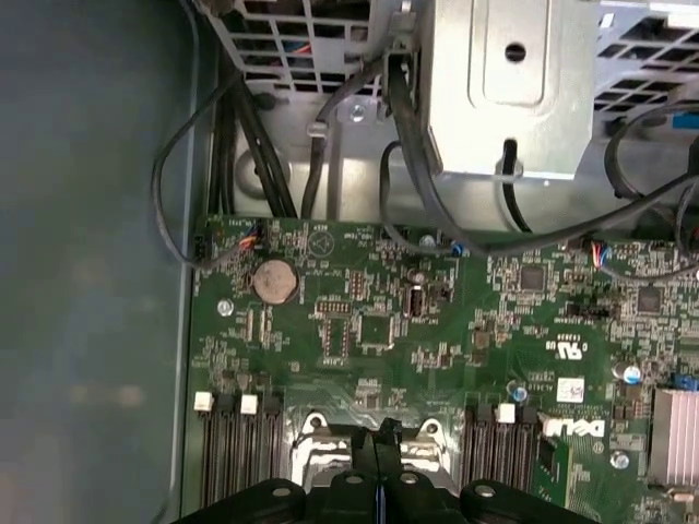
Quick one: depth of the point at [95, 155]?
Roughly 12.6 cm

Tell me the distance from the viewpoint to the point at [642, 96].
Roughly 19.3 cm

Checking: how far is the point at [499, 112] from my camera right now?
Roughly 12.5 cm

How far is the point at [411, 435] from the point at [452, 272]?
Roughly 7.9 cm

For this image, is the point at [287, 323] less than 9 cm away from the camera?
No

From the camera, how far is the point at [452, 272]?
Roughly 20.8 cm

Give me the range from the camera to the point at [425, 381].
Roughly 20.9 cm

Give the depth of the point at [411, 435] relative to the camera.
Roughly 20.1 cm

